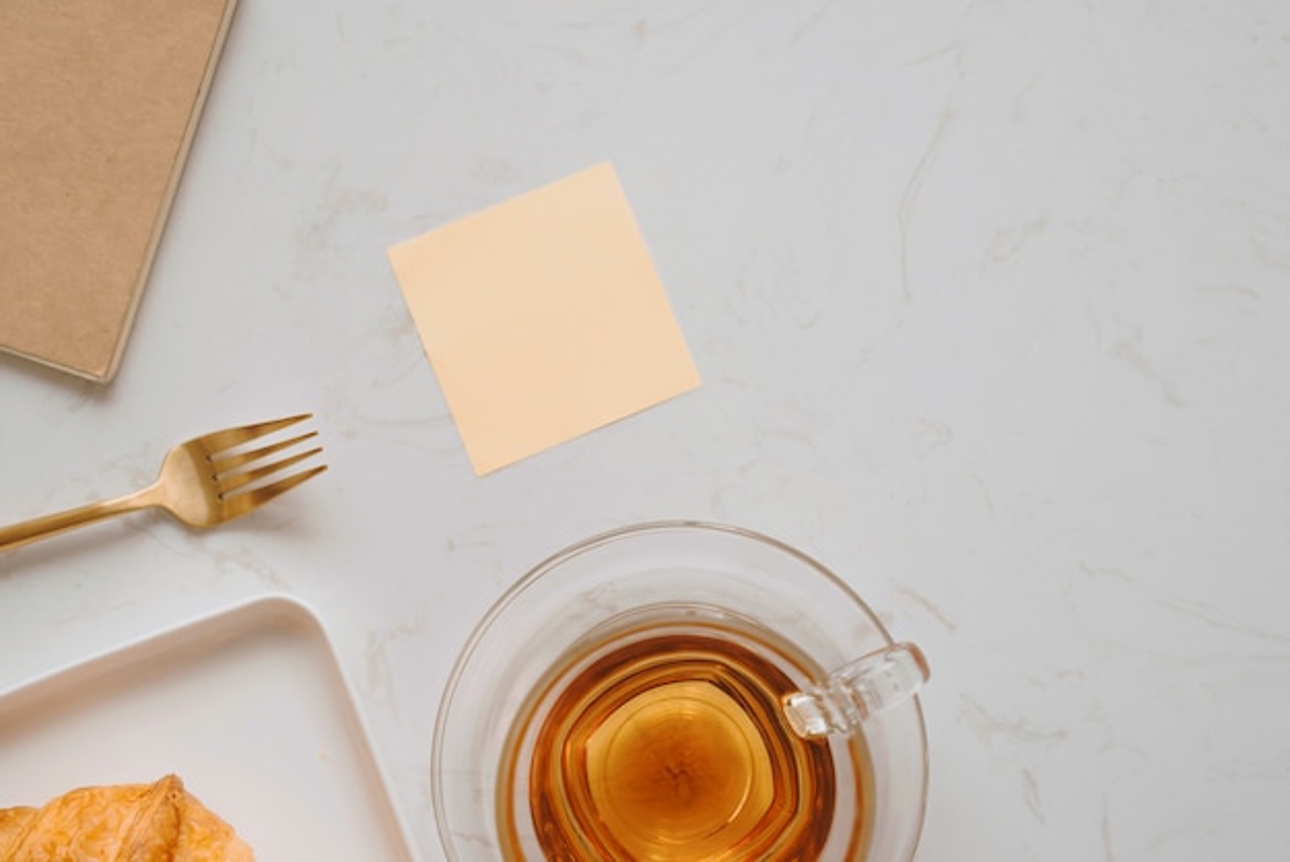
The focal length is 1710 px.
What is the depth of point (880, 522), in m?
0.527
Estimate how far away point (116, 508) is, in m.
0.507
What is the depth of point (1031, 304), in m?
0.534
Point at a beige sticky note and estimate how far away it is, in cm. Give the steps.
Position in the image: (542, 316)
Edge pixels: (493, 209), (596, 427)
Span in the image = sqrt((596 - 493)^2 + (427 - 209)^2) = 241 px
Actual span: about 7.5 cm
Distance = focal length * actual span / span in the image = 1710 * 7.5 / 241 = 53.2 cm
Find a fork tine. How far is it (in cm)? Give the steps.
Position in the image: (246, 434)
Edge pixels: (194, 442), (312, 415)
Span in the image = sqrt((312 - 194)^2 + (442 - 415)^2) = 121 px
Actual span: about 3.6 cm
Distance = focal length * actual span / span in the image = 1710 * 3.6 / 121 = 50.9 cm
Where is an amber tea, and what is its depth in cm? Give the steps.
Position in the image: (676, 757)
Edge pixels: (507, 749), (866, 766)
Span in the image = sqrt((866 - 507)^2 + (766 - 749)^2) = 359 px
Actual span: about 10.6 cm
Distance = focal length * actual span / span in the image = 1710 * 10.6 / 359 = 50.5 cm
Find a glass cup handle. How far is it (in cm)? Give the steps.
Position in the image: (858, 691)
Edge pixels: (790, 724), (926, 658)
Span in the image = sqrt((926 - 790)^2 + (724 - 658)^2) = 151 px
Actual span: about 4.1 cm
Distance = focal length * actual span / span in the image = 1710 * 4.1 / 151 = 46.4 cm
